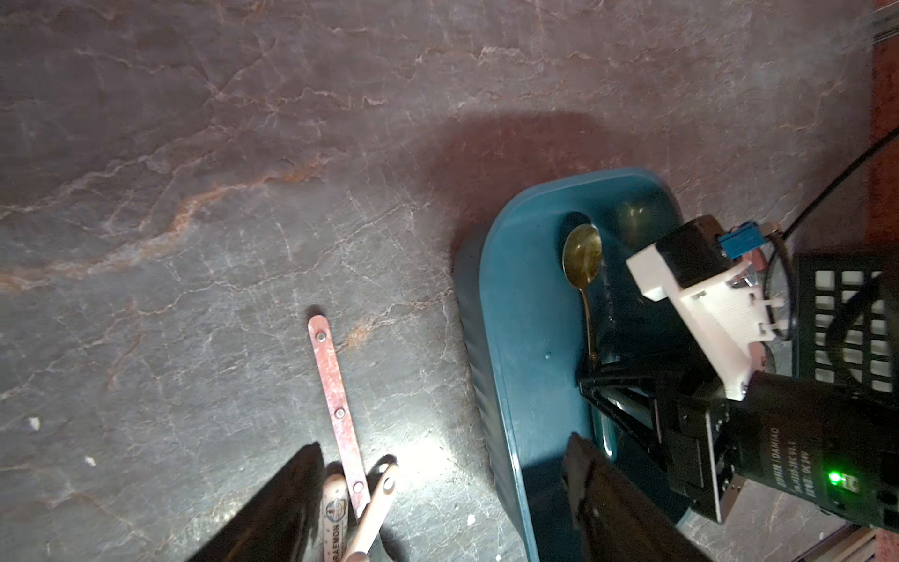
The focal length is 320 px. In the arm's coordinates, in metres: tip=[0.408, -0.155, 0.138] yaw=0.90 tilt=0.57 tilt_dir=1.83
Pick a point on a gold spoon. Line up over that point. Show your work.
Gold spoon: at (582, 255)
Spot straight below the gripper: (378, 356)
Gap right in the image ≈ 0.162 m
Gap up in the image ≈ 0.065 m
Image right, in the arm's axes = (cos(yaw), sin(yaw)) = (cos(0.90), sin(0.90)) = (0.622, 0.783)
Image up, in the arm's axes = (-sin(yaw), cos(yaw)) = (-0.783, 0.622)
Move = gap right × image right + gap up × image up = 0.162 × (0.622, 0.783) + 0.065 × (-0.783, 0.622) = (0.050, 0.167) m
Target = tip + move = (0.408, -0.155) + (0.050, 0.167) = (0.458, 0.012) m
Distance to move = √(0.050² + 0.167²) = 0.174 m
Lined up before the move (within 0.02 m)? 0.174 ≥ 0.02, so no
